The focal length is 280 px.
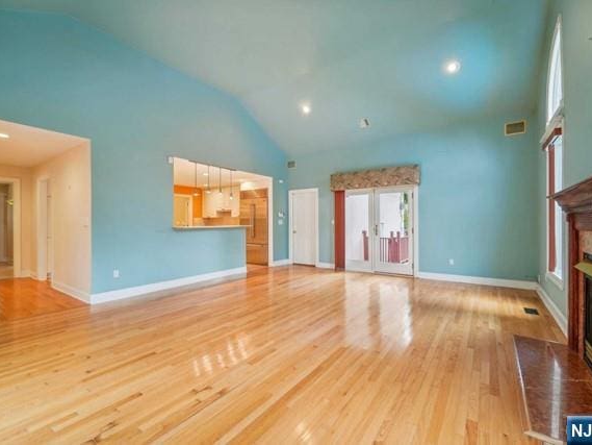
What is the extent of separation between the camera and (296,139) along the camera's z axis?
711cm

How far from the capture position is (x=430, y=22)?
3.73 meters

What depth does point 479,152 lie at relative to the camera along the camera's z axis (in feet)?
17.3

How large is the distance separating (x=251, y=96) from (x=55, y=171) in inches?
155

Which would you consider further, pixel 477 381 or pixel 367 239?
pixel 367 239

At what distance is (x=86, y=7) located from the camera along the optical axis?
3616mm

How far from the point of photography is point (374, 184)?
634cm

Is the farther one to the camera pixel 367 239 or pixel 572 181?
pixel 367 239

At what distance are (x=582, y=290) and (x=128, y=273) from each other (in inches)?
214

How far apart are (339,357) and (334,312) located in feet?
4.17

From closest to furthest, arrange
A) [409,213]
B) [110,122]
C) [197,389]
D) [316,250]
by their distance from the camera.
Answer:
[197,389] → [110,122] → [409,213] → [316,250]

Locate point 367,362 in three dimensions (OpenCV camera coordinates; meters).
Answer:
(0.60, 1.17, 2.36)

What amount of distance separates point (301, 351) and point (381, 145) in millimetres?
5214

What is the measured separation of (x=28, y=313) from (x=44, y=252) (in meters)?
2.89

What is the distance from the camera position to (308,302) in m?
4.13

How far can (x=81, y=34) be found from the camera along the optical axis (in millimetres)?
3916

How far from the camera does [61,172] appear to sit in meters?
4.85

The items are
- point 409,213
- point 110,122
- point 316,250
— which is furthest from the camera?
point 316,250

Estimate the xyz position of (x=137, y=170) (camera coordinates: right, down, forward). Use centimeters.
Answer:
(-258, -85, 462)

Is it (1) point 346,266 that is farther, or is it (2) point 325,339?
(1) point 346,266

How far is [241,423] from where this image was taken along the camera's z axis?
63.9 inches

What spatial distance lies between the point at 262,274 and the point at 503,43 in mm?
5684

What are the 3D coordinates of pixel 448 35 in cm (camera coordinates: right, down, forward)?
(212, -258, 391)
